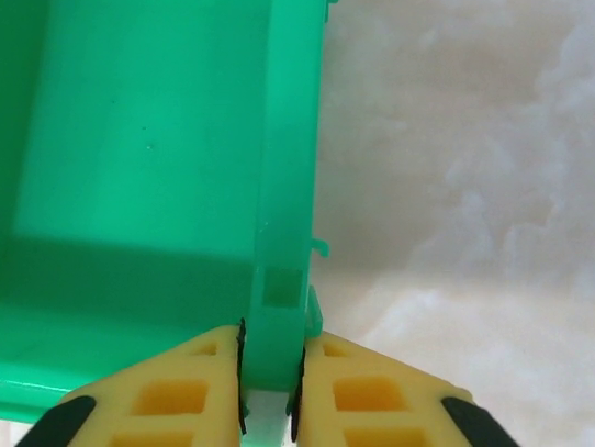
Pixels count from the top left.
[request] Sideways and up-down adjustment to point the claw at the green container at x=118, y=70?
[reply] left 5.5cm and up 4.3cm
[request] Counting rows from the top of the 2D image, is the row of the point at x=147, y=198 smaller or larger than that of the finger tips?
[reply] smaller
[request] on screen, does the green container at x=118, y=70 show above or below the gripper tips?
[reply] above
